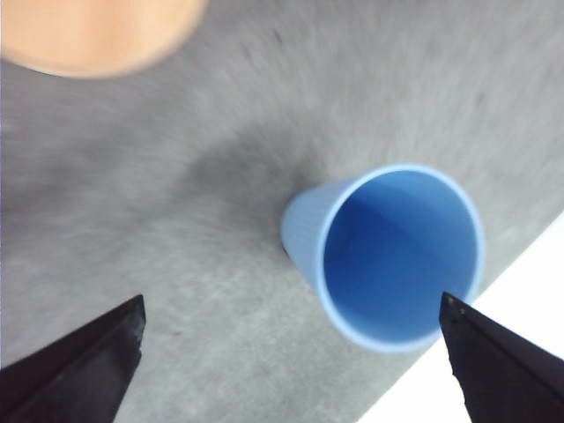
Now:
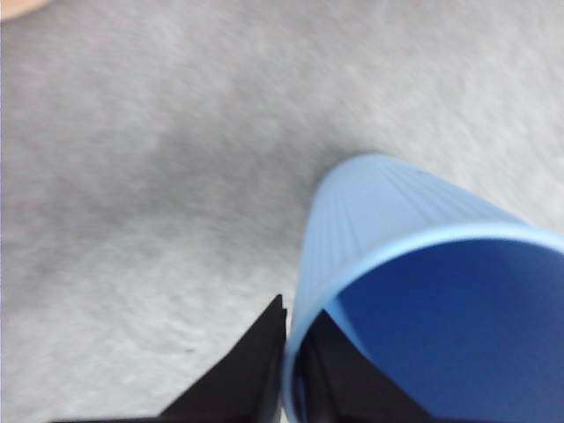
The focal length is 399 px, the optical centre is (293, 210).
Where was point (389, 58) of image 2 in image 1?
[341, 136]
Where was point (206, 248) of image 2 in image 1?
[204, 250]
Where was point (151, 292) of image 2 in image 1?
[157, 279]
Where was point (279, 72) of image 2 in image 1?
[271, 134]
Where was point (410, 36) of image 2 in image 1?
[355, 124]
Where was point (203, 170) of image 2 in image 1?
[211, 192]
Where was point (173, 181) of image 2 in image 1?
[189, 197]
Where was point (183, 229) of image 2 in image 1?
[190, 233]
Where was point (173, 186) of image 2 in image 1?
[188, 200]
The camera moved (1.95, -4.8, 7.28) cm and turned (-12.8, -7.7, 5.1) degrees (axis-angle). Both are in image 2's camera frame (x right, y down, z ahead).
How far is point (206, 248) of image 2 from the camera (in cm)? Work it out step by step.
In image 1: (204, 250)
Lens distortion: small
Without the rotation = (204, 250) rotated by (12.8, 7.7, -5.1) degrees = (259, 166)
Shift in y = 166 - 248 = -82 px
Pixels from centre = 166 - 210 = -44 px
Depth = (focal length × move down - pixels from centre × move ahead) / shift = (399 × (-4.8) - (-44) × 7.28) / (-82) = (-1915.2 - (-320.32)) / (-82) = -1594.88 / (-82) = 19.4 cm
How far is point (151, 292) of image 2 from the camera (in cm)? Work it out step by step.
In image 1: (157, 279)
Lens distortion: small
Without the rotation = (157, 279) rotated by (12.8, 7.7, -5.1) degrees = (219, 197)
Shift in y = 197 - 292 = -95 px
Pixels from centre = 197 - 210 = -13 px
Depth = (focal length × move down - pixels from centre × move ahead) / shift = (399 × (-4.8) - (-13) × 7.28) / (-95) = (-1915.2 - (-94.64)) / (-95) = -1820.56 / (-95) = 19.2 cm
